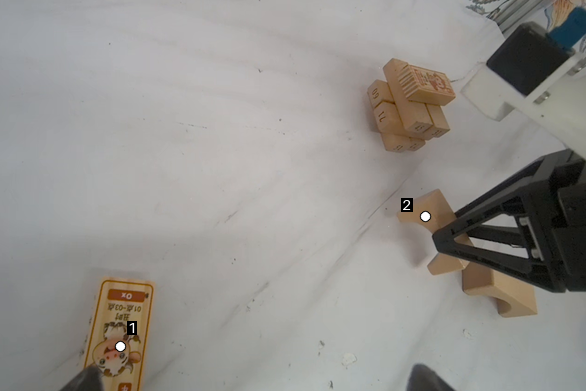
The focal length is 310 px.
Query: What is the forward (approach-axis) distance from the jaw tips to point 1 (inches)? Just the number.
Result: 2.0
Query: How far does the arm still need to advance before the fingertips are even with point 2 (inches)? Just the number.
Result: 6.5
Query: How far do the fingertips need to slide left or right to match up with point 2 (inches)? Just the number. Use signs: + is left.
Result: -5.6
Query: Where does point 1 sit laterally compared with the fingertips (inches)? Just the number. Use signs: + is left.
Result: +2.7
